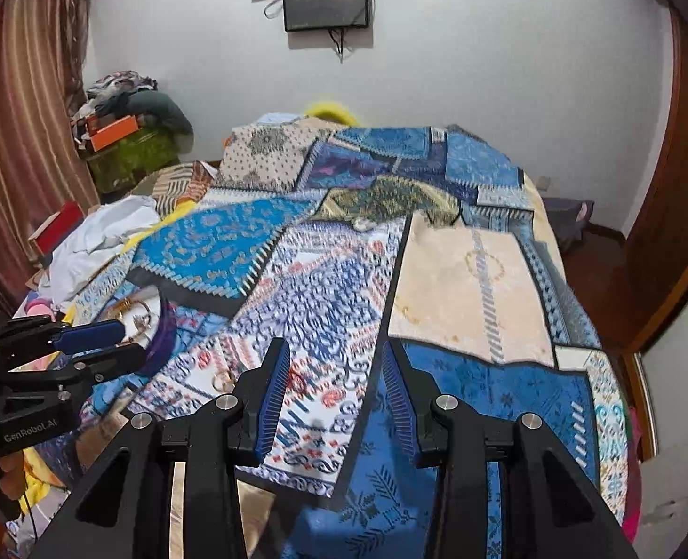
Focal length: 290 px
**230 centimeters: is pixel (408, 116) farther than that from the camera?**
nope

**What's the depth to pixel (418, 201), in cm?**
roughly 48.6 centimeters

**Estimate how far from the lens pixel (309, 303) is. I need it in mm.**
roughly 244 millimeters

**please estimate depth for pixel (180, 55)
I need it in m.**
roughly 1.111 meters

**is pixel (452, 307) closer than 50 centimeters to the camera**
yep

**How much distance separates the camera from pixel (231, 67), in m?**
roughly 1.186 meters

